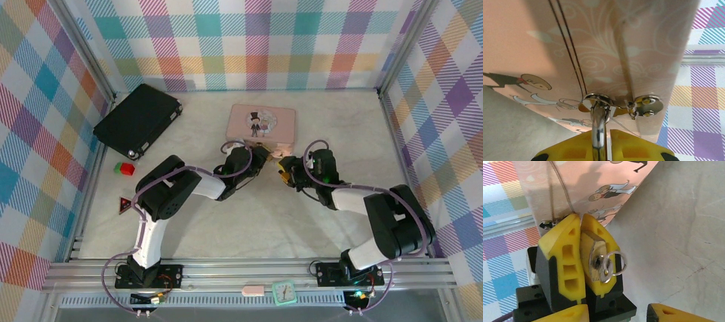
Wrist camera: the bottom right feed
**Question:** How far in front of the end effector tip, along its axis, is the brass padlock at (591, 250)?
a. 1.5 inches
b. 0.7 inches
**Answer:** a

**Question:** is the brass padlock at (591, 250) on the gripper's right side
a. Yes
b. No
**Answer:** b

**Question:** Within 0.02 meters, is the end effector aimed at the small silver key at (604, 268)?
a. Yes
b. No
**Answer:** a

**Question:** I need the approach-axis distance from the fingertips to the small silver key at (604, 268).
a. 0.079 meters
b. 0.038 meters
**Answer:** b

